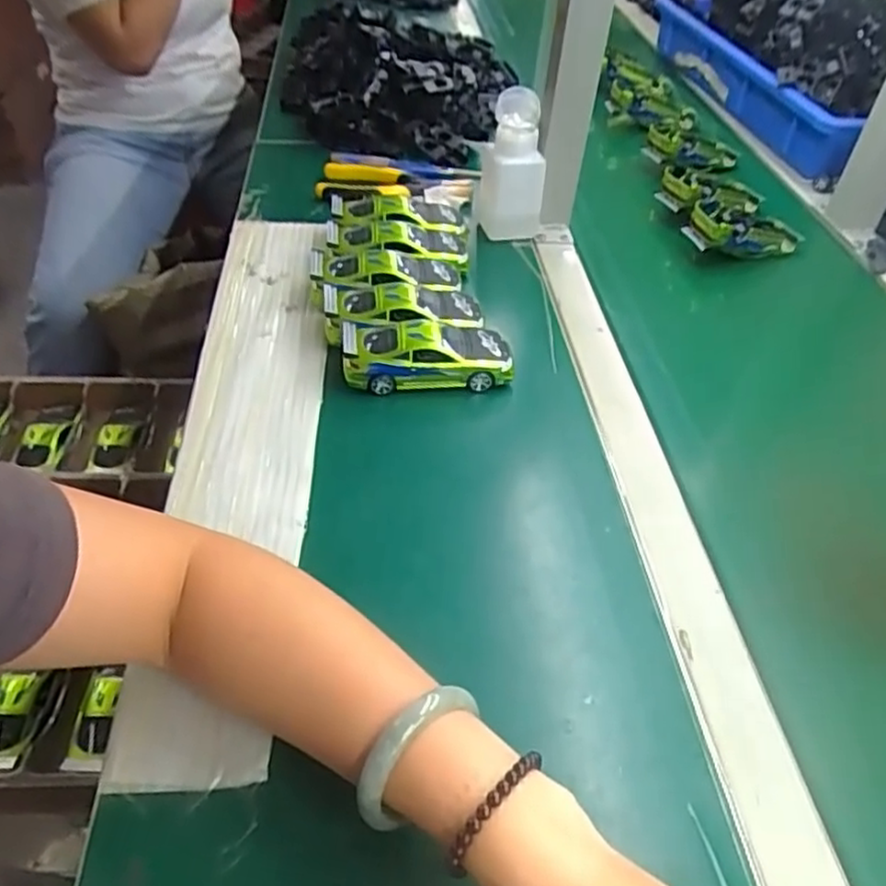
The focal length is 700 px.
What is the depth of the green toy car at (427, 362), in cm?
55.3
